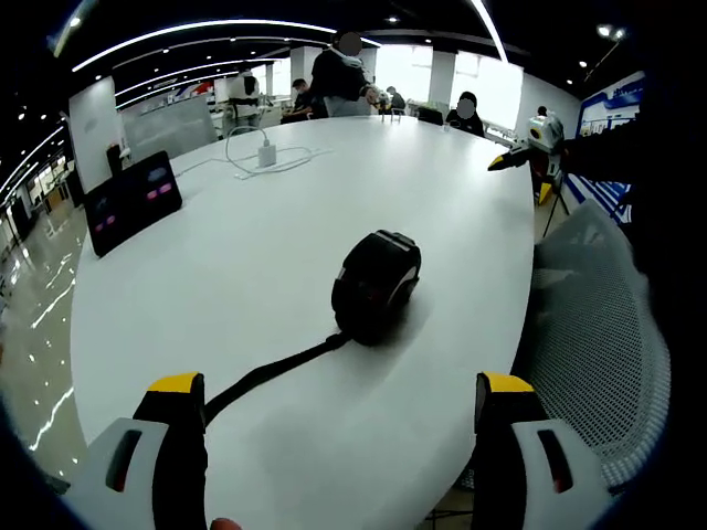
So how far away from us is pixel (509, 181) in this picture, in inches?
Approximately 24.4in

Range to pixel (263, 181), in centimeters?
Approximately 46.1cm

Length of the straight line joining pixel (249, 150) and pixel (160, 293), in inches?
Approximately 24.4in

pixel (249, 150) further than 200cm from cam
No

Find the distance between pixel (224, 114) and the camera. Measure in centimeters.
Approximately 214.3cm

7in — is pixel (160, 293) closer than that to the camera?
No

